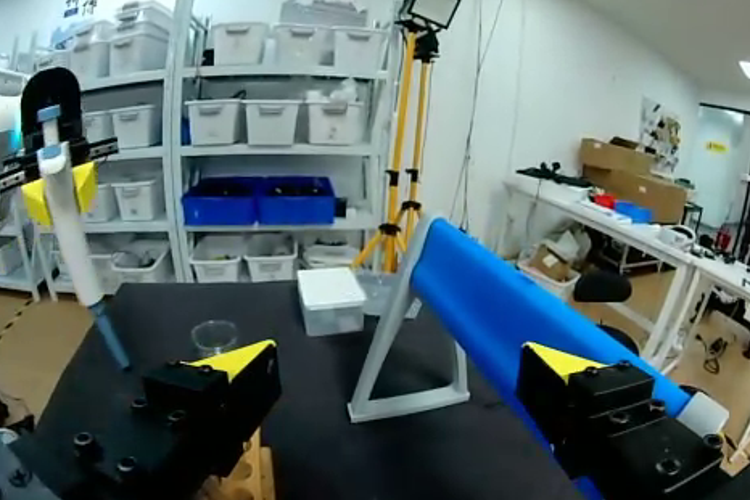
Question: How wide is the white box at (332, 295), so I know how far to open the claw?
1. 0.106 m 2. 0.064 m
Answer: 1

